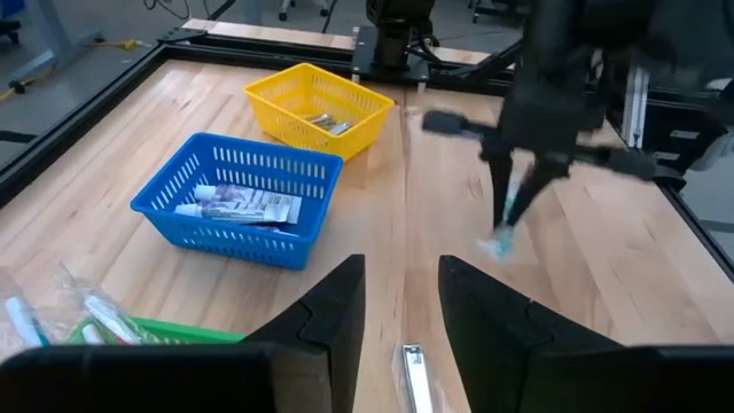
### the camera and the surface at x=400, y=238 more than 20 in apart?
No.

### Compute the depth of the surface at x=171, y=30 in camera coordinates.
62.8 cm.

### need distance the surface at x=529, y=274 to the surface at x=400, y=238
12.7 cm.

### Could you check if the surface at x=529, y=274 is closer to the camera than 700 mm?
Yes.

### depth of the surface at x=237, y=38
64.7 cm.

